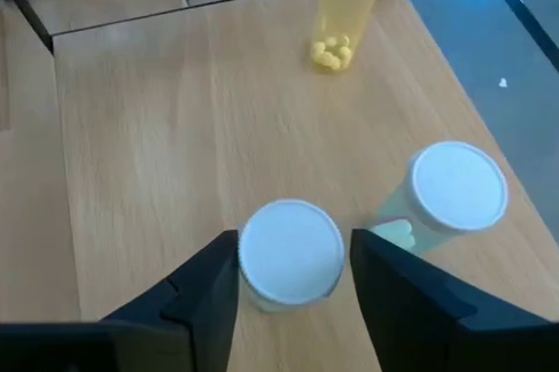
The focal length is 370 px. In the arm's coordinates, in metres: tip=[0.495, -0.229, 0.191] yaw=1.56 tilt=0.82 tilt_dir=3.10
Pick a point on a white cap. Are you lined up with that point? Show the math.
White cap: pixel (289, 245)
Where the gripper would land if lowered vertically: (301, 243)
Gap right in the picture ≈ -0.005 m
Gap up in the picture ≈ -0.004 m
Picture right, in the arm's axes = (cos(yaw), sin(yaw)) = (cos(1.56), sin(1.56)) = (0.011, 1.000)
Picture up, in the arm's axes = (-sin(yaw), cos(yaw)) = (-1.000, 0.011)
Move = gap right × picture right + gap up × picture up = -0.005 × (0.011, 1.000) + (-0.004) × (-1.000, 0.011) = (0.004, -0.005) m
New position = tip + move = (0.495, -0.229) + (0.004, -0.005) = (0.499, -0.234) m
Distance to move = √(0.004² + (-0.005)²) = 0.006 m
Lined up (within 0.02 m)? 0.006 < 0.02, so yes
